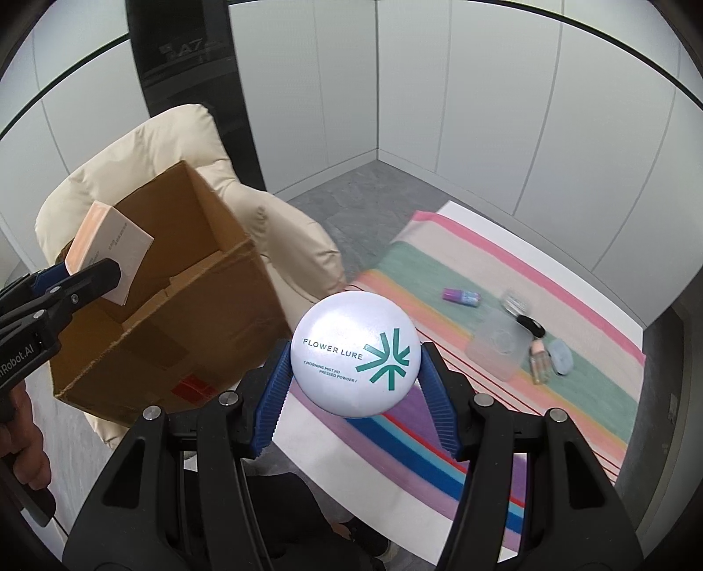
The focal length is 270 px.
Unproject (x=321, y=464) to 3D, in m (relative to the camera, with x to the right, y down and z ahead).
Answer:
(-0.035, 0.212, 0.252)

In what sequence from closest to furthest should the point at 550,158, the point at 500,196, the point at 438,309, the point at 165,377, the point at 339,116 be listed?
the point at 165,377
the point at 438,309
the point at 550,158
the point at 500,196
the point at 339,116

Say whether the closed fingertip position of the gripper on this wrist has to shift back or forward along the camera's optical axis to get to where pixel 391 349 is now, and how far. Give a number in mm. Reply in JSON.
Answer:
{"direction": "back", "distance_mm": 21}

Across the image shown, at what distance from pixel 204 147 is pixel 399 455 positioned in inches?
25.50

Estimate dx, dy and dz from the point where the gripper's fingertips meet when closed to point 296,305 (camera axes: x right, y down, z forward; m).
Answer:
(-0.094, 0.011, 0.316)

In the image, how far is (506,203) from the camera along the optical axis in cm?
106.4

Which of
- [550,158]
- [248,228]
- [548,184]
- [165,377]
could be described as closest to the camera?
[165,377]

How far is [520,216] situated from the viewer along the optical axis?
104.3cm

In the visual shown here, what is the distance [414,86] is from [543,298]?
1.169 meters

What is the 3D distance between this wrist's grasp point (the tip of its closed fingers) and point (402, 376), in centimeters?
3.2

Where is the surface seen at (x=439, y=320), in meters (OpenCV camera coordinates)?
(0.122, 0.061, 0.363)

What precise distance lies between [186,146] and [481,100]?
3.531 ft

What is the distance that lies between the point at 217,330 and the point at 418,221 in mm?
404

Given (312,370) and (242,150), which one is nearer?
(312,370)

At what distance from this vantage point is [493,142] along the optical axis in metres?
0.939

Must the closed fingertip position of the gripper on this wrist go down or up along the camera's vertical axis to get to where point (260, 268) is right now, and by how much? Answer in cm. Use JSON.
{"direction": "up", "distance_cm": 4.5}

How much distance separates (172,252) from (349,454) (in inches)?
17.85

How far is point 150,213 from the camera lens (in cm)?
35.5

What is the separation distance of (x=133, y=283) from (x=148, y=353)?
0.292 m

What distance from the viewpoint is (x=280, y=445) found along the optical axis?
0.874ft

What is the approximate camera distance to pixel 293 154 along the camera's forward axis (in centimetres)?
117.4

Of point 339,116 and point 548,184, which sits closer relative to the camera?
point 548,184

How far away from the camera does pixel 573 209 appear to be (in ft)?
2.619

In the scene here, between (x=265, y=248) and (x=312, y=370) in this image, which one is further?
(x=265, y=248)

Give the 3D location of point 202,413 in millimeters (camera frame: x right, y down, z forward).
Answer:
(-45, 41, 64)

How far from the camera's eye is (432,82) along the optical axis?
96.8cm

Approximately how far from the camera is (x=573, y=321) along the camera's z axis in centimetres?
33.9
